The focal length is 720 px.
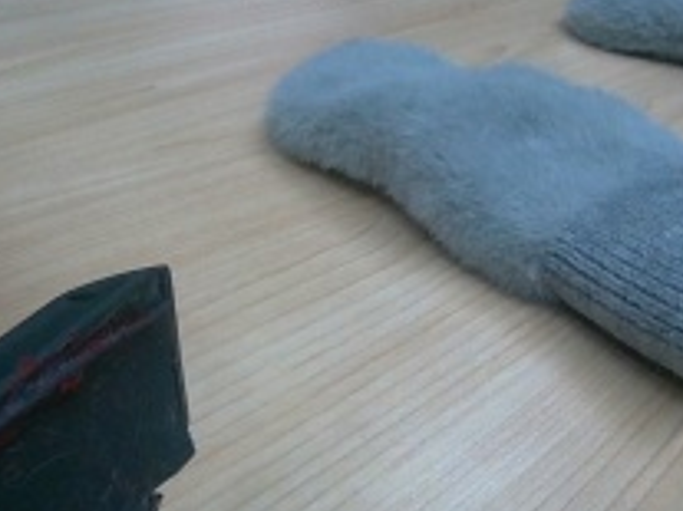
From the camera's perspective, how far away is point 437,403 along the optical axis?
174 mm

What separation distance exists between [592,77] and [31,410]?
0.328m

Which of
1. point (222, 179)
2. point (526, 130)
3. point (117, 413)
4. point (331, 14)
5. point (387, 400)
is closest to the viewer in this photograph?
point (117, 413)

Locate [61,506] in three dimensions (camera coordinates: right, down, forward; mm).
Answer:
(-26, 23, 71)

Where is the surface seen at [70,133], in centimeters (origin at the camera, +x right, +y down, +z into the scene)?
(-10.5, -4.8, 30.8)

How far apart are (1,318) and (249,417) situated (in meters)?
0.082

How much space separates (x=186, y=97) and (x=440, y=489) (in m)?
0.234

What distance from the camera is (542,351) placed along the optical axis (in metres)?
0.187

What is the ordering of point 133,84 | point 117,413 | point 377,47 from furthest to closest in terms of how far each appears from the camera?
1. point 133,84
2. point 377,47
3. point 117,413

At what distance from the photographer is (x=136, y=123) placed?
31.4cm

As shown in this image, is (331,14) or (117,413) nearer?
(117,413)

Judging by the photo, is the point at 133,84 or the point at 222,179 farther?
the point at 133,84

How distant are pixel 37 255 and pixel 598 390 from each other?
0.172 meters

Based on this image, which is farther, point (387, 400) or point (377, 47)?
point (377, 47)

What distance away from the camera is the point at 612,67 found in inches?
13.79

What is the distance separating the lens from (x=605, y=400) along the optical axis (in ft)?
0.558

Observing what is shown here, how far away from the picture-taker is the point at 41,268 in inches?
9.11

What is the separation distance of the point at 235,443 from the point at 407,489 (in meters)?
0.042

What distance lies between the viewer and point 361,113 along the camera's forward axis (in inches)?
9.92

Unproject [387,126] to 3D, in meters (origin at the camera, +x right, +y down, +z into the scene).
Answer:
(0.016, -0.043, 0.239)

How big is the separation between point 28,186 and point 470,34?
0.237 meters

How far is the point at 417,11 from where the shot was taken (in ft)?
1.401

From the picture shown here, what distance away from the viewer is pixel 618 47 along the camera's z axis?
369mm
